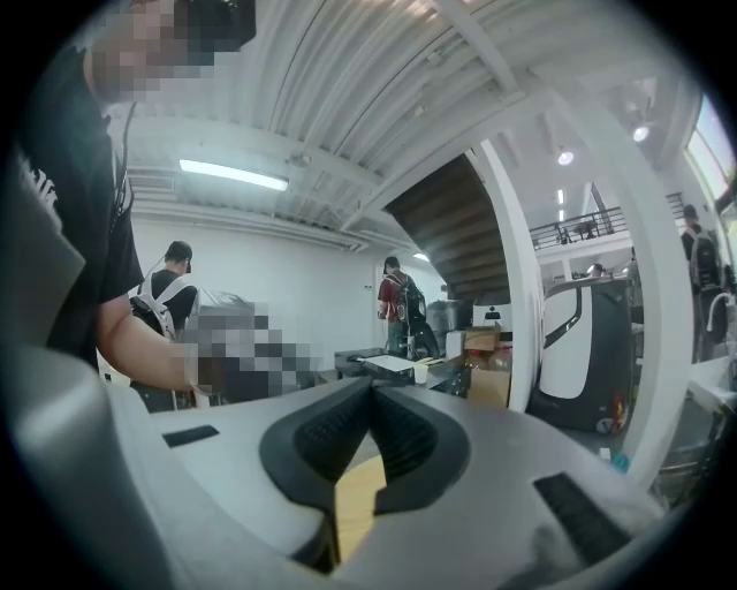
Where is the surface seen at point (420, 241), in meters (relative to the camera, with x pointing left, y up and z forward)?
(-0.849, 0.808, 2.642)

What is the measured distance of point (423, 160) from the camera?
1.410m

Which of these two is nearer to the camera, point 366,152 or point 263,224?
point 366,152

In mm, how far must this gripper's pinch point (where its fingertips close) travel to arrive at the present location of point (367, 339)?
3547

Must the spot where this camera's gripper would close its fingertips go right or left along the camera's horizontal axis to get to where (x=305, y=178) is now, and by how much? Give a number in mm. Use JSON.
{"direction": "left", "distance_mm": 767}

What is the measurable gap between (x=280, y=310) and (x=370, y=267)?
2.044m

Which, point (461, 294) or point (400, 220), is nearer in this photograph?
point (400, 220)

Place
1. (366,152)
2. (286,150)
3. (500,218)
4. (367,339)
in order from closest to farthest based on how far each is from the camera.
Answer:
1. (500,218)
2. (286,150)
3. (366,152)
4. (367,339)

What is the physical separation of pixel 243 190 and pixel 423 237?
8.991ft

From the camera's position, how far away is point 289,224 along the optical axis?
97.74 inches

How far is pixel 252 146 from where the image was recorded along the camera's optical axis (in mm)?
1201

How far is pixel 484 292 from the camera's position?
2754mm

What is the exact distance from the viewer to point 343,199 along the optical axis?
2419mm

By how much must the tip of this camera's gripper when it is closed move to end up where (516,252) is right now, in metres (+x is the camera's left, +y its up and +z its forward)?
(-1.005, 0.318, 0.841)

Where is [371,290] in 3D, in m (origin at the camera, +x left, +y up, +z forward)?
(-0.091, 0.034, 3.739)

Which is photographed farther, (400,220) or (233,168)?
(400,220)

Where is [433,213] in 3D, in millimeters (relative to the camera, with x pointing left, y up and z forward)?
(-893, 1060, 2158)

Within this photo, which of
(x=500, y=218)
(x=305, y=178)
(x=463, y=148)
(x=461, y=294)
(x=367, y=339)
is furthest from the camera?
(x=367, y=339)

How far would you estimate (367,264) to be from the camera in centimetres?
379.2

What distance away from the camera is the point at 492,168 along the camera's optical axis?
40.87 inches

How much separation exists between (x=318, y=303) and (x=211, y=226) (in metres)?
2.207

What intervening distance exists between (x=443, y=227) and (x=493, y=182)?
3.961 ft

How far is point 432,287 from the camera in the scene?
195.54 inches

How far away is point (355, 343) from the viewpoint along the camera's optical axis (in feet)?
10.992

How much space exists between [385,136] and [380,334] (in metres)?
3.304

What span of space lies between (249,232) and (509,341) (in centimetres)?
386.1

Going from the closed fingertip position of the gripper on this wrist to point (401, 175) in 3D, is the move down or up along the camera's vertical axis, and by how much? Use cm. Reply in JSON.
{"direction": "up", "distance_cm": 129.1}
